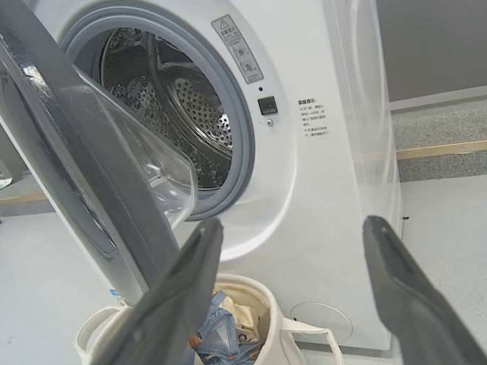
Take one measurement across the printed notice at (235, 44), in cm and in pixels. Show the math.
Actual size: about 8.4 cm
Opposite edges: (220, 18), (257, 80)
Size in the image = sqrt((257 - 220)^2 + (80 - 18)^2) = 72 px
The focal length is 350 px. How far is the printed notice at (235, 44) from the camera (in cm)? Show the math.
Distance from the camera = focal length * actual size / size in the image = 350 * 8.4 / 72 = 40.8 cm
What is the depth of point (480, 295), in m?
0.683
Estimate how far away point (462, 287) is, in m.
0.712
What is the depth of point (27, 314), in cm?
103.8
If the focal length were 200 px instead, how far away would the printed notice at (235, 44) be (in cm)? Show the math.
Distance from the camera = focal length * actual size / size in the image = 200 * 8.4 / 72 = 23.3 cm
